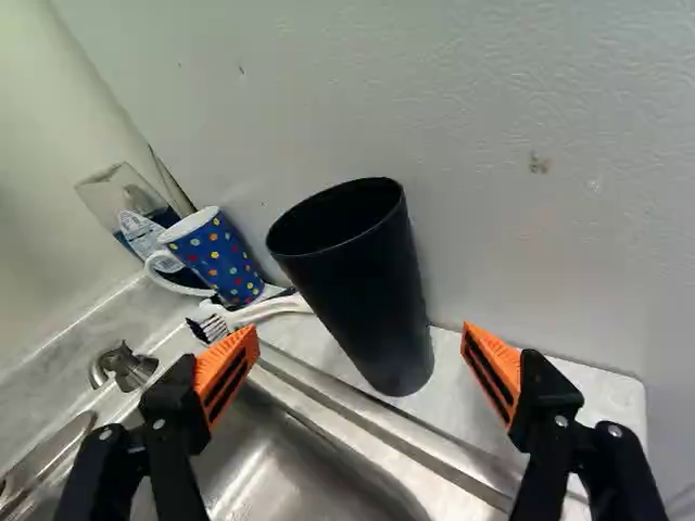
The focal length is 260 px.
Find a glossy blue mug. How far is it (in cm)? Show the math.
Pixel: (203, 241)
Opposite edges: (167, 288), (243, 245)
Size in the image = √((243 - 167)² + (288 - 245)²) = 87 px
True size ≈ 12.3 cm
Depth = focal length · true size / size in the image = 260 · 12.3 / 87 = 36.8 cm
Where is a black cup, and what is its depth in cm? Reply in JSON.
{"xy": [343, 246], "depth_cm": 12.1}
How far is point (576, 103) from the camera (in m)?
0.117
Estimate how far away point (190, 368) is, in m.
0.122
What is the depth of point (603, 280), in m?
0.161
